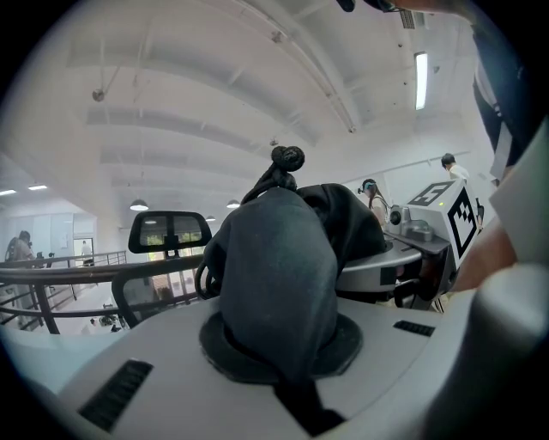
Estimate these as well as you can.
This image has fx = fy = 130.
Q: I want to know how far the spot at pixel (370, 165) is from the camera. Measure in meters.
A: 2.631 meters
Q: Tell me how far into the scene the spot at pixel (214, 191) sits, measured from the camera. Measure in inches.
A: 194.5 inches
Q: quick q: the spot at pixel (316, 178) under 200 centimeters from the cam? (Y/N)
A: N
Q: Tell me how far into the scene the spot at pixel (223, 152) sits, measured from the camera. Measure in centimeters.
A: 339.3 centimeters
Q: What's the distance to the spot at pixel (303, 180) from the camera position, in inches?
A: 156.9 inches
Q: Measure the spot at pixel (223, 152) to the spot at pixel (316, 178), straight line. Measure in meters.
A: 2.849 meters
